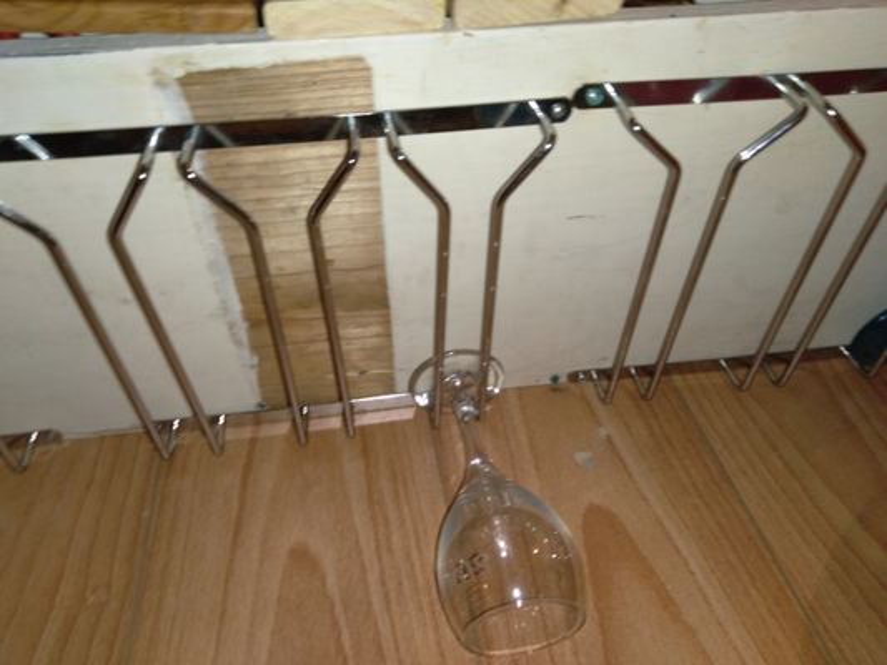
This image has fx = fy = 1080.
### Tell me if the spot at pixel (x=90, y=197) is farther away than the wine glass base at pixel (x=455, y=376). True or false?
False.

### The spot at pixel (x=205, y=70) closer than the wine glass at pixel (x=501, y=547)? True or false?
True.

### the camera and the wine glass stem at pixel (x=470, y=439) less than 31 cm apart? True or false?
False.

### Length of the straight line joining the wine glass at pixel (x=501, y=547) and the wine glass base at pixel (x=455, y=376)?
Around 145 mm.

